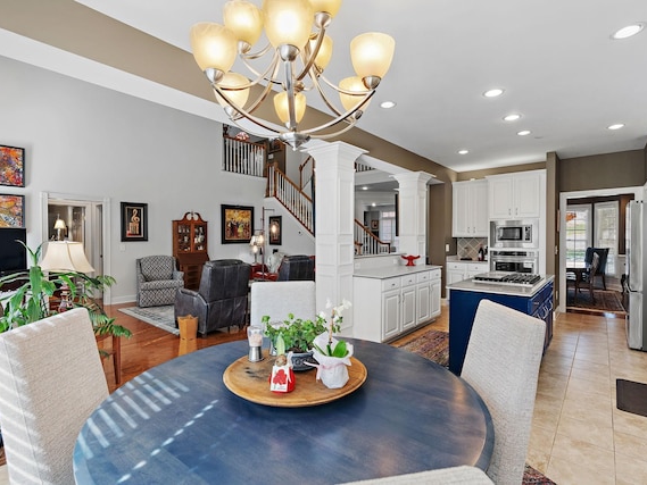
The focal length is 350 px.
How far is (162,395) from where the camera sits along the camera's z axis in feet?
4.14

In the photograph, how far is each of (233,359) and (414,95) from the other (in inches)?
113

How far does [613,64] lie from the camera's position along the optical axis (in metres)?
2.68

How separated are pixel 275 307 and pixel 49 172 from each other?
584 cm

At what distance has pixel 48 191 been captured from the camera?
589 cm

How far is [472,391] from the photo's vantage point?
129 centimetres

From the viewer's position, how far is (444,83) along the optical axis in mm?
3034

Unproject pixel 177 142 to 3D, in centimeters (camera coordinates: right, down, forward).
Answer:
(-322, -222, 774)

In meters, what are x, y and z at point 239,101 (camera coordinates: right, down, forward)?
(-0.46, -0.77, 1.90)

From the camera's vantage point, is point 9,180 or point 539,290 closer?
point 539,290

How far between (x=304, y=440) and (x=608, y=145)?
20.1 feet

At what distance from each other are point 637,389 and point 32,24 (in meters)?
5.06

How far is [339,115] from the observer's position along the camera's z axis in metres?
1.73

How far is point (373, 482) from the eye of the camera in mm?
497

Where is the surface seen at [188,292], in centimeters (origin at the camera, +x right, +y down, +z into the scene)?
(-185, 68, 478)

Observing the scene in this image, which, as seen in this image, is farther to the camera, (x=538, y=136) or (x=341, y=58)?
(x=538, y=136)

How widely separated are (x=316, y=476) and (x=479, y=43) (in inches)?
107

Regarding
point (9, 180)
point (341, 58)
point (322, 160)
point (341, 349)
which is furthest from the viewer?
point (9, 180)

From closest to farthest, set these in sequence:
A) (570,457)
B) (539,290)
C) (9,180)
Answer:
(570,457)
(539,290)
(9,180)

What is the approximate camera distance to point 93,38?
6.65ft

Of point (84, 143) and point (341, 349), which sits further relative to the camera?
point (84, 143)

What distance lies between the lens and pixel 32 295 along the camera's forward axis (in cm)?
201

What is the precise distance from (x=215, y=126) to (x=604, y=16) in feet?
25.3
